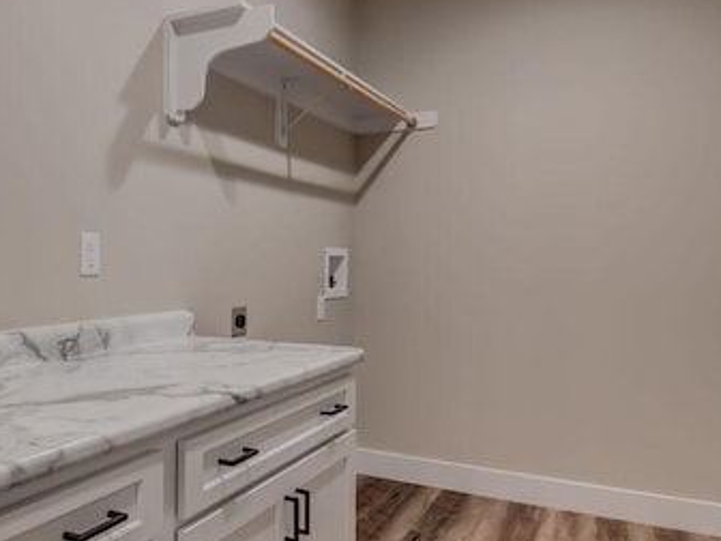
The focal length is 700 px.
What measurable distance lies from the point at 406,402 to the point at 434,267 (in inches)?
25.8

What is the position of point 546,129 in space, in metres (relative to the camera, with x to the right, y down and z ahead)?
(0.77, -0.61, 3.19)

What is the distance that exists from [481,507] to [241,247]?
157cm

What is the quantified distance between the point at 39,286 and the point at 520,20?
97.7 inches

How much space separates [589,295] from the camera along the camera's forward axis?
3148mm

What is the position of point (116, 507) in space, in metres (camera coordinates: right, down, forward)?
(-0.36, 0.35, 0.99)

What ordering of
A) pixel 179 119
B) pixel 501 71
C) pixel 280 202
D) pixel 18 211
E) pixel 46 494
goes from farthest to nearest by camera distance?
pixel 501 71
pixel 280 202
pixel 179 119
pixel 18 211
pixel 46 494

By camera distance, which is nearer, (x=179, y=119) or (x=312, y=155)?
(x=179, y=119)

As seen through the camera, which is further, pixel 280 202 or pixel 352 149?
pixel 352 149

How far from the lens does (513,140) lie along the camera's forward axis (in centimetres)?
323

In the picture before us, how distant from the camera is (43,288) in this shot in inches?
60.6

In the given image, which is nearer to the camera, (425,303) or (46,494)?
(46,494)

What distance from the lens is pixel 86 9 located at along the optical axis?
167 cm

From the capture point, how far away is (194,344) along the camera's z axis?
1921 mm

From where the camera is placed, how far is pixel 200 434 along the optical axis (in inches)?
47.0

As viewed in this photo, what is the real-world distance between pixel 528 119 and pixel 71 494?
2.74 metres

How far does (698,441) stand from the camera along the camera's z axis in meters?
3.02

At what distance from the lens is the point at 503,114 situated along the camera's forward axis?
10.6 ft

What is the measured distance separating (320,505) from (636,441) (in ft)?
6.05

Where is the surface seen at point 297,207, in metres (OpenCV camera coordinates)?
(-0.27, -0.26, 2.88)

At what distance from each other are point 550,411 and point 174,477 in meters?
2.36

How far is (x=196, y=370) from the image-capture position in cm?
148

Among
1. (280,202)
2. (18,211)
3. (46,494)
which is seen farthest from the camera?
(280,202)
